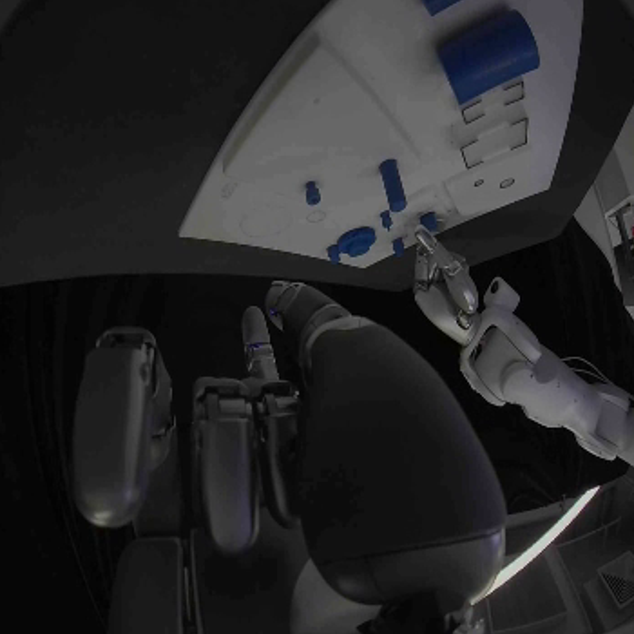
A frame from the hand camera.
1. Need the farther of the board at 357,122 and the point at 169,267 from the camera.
the point at 169,267
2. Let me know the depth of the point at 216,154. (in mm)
180mm.
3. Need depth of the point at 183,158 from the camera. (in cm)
Looks like 17.1cm.
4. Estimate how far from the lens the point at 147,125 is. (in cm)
13.1cm or so.
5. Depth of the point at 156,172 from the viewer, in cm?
The depth is 17.1cm.
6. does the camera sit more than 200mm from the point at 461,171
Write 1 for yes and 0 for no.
1
